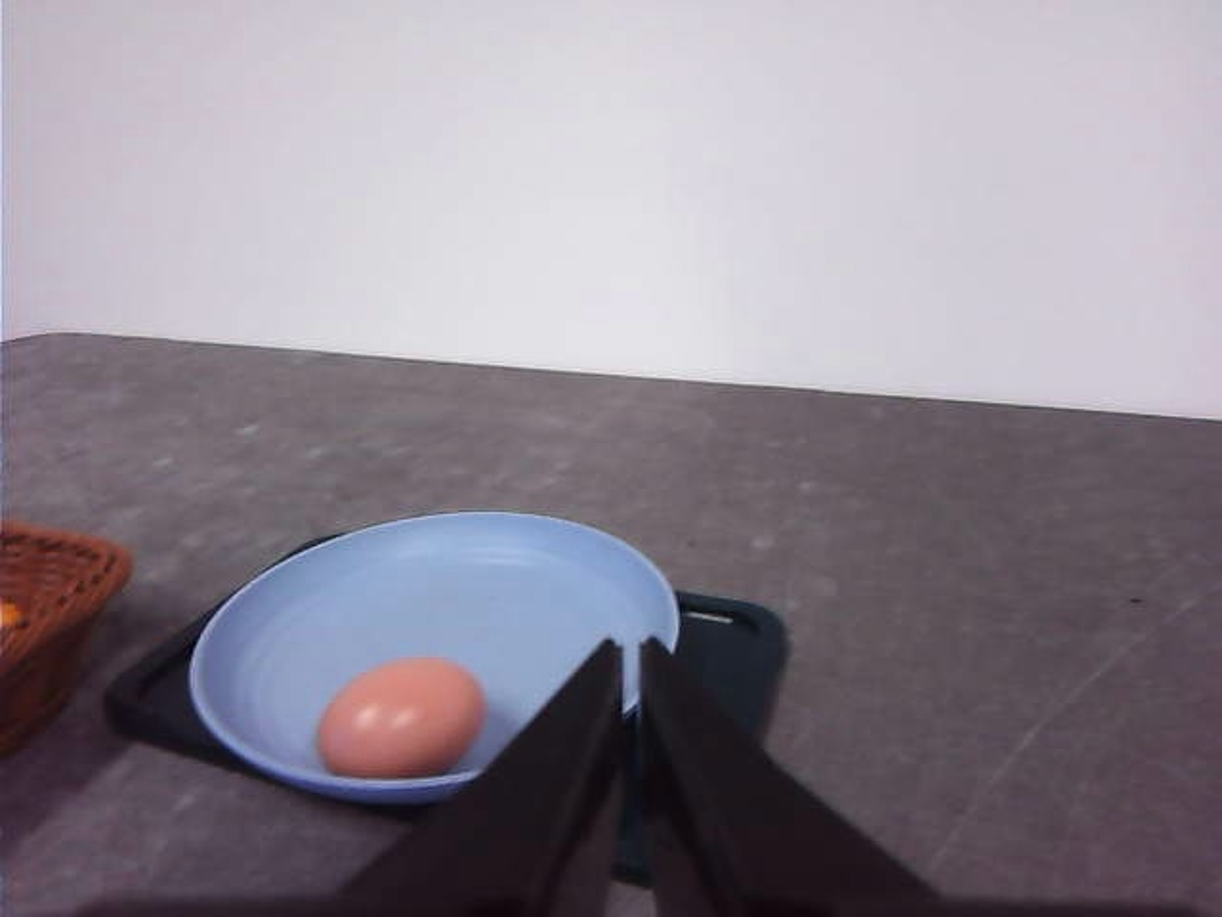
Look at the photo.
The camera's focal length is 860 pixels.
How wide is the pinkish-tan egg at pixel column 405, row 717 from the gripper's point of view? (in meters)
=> 0.056m
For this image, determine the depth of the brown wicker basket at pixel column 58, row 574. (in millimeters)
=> 372mm
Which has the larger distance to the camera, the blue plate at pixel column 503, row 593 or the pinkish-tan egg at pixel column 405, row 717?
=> the blue plate
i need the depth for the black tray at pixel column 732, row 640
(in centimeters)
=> 39.9cm
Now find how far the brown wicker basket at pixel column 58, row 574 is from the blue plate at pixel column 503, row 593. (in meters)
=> 0.191m
